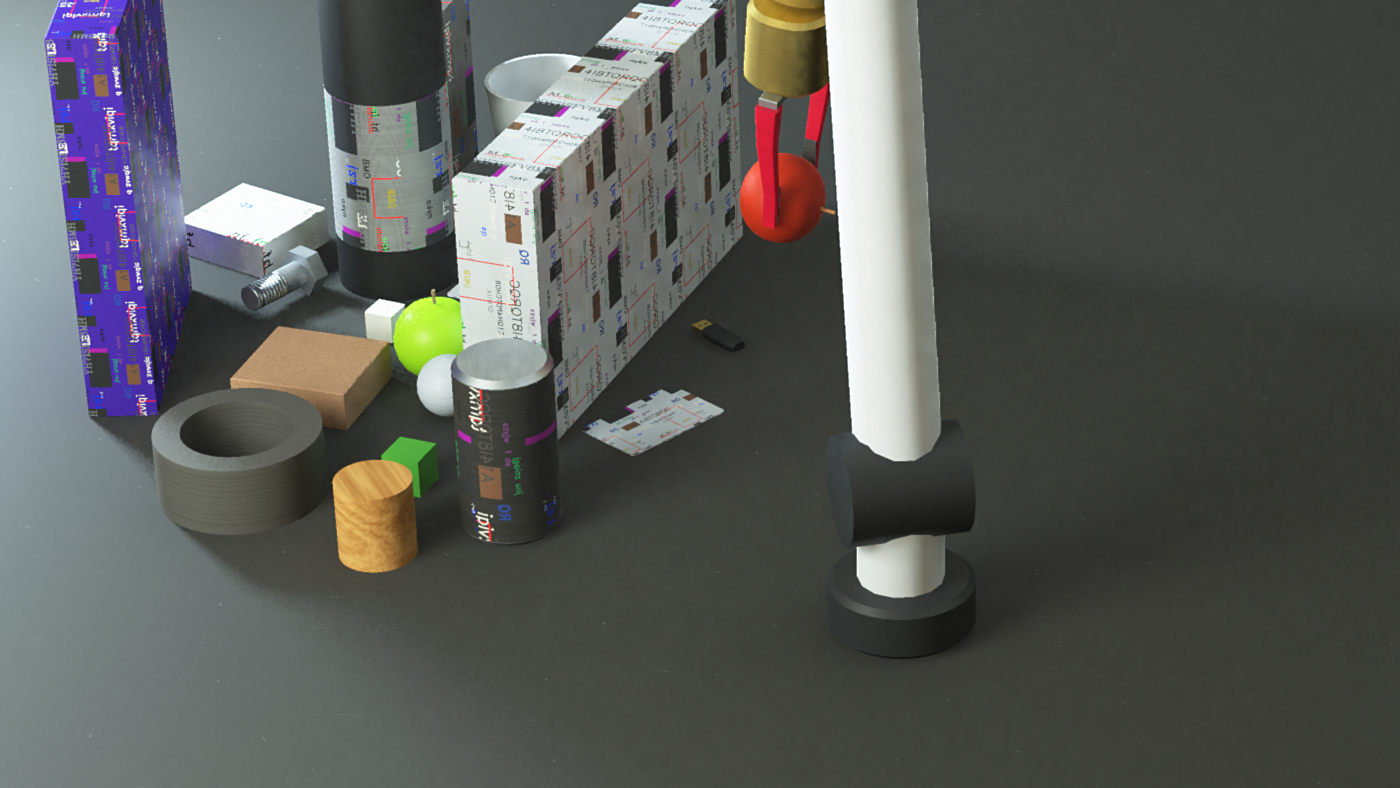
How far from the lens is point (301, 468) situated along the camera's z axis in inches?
105.99

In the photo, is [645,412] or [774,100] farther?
[645,412]

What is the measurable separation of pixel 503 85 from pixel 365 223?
0.605 ft

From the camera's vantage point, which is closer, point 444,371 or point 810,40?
point 810,40

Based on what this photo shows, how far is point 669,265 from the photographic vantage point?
9.587ft

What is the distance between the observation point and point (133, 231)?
9.077 ft

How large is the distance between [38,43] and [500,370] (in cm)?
92.8

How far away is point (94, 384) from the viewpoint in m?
2.824

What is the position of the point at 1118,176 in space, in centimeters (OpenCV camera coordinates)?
(31.7, -16.5, 311.6)

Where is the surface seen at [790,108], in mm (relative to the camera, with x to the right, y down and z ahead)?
(71, -225, 3242)

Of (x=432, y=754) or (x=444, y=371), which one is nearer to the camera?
(x=432, y=754)

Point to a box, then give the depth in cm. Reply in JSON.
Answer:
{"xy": [120, 196], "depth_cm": 275.4}

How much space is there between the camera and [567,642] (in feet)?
8.406

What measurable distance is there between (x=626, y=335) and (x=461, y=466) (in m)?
0.254

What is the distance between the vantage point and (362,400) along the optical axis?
2.827 m

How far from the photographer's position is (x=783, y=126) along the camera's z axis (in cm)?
321.4

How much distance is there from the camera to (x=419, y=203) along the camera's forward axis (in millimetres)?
2943

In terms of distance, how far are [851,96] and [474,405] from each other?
0.354 meters
